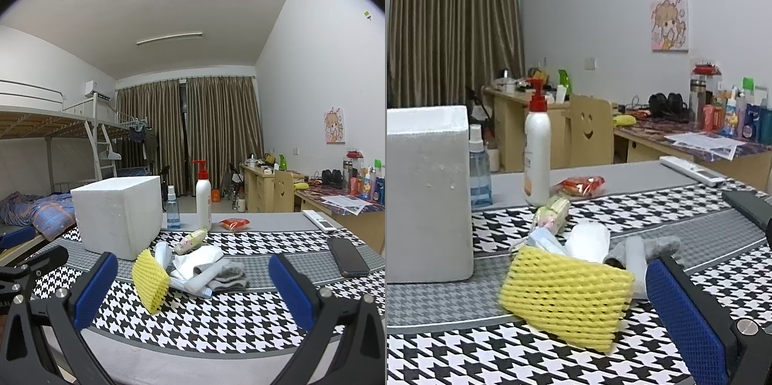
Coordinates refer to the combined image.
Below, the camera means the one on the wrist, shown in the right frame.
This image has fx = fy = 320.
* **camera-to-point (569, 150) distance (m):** 1.62
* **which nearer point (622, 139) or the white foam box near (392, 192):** white foam box near (392, 192)
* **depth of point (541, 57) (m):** 3.26
